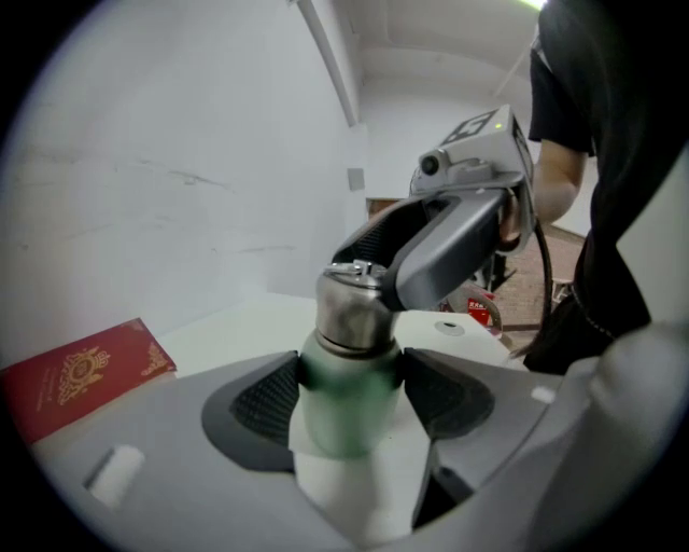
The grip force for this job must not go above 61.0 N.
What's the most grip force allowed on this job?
The grip force can be at most 61.0 N.
does pixel [391, 170] sit further than 630 millimeters away from the lens
Return a boolean.
true
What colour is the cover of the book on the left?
The book's cover is red with gold decoration.
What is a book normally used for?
Reading
I need the depth offset of pixel [268, 203] relative to the spot seen at [345, 388], please. Measure in millimetres. Leave out the unit.
372
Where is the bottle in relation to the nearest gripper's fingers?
Between the two fingers
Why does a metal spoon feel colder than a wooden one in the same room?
Metal conducts heat away from your hand faster than wood does.
For this image, is the camera closer to pixel [301, 256] or not, when compared with pixel [296, 188]? Return a boolean.
false
